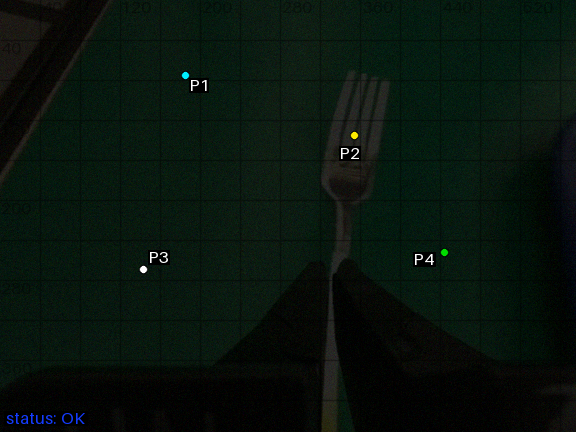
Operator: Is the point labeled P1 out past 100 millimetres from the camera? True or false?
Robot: True
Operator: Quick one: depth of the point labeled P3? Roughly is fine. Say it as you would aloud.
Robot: One hundred sixty-three millimetres
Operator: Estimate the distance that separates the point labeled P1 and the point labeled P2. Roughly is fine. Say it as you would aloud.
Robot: Ninety-two millimetres
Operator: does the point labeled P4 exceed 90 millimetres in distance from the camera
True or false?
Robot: True
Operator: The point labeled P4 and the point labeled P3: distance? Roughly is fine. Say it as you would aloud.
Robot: One hundred thirty-two millimetres
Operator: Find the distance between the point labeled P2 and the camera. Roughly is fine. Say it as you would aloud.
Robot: Two hundred three millimetres
